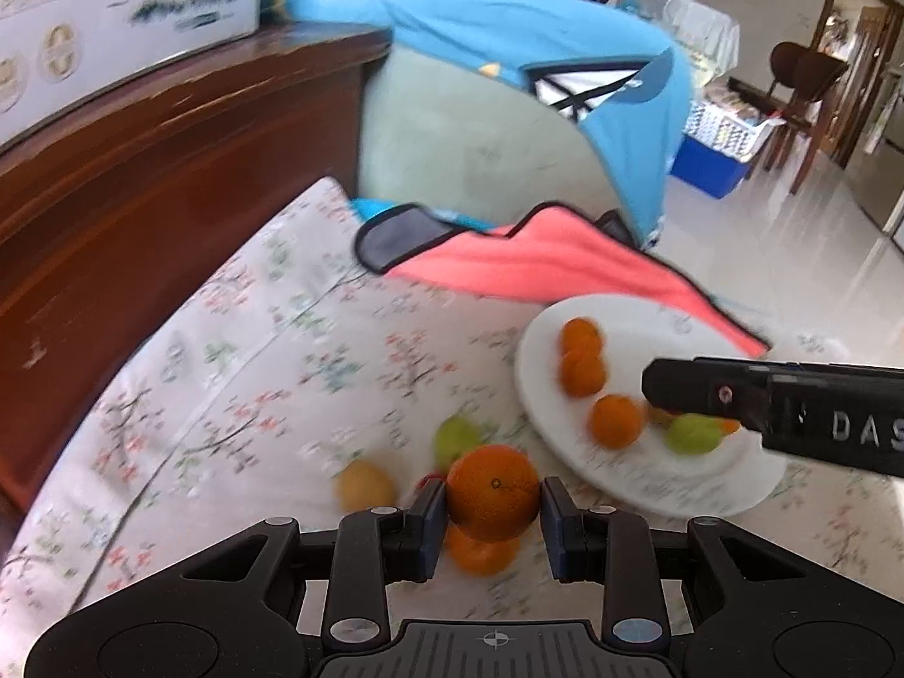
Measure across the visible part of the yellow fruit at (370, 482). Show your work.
Physical span ≈ 3.1 cm
Endpoints: (333, 489), (395, 479)
Span in pixels = √((395 − 333)² + (489 − 479)²) = 63 px
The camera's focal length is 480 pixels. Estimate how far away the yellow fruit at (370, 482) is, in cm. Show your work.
Distance = focal length × physical span / span in pixels = 480 × 3.1 / 63 = 23.6 cm
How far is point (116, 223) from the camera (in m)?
0.20
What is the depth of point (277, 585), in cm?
7.3
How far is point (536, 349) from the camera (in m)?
0.33
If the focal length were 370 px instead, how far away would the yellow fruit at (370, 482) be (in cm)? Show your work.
Distance = focal length × physical span / span in pixels = 370 × 3.1 / 63 = 18.2 cm
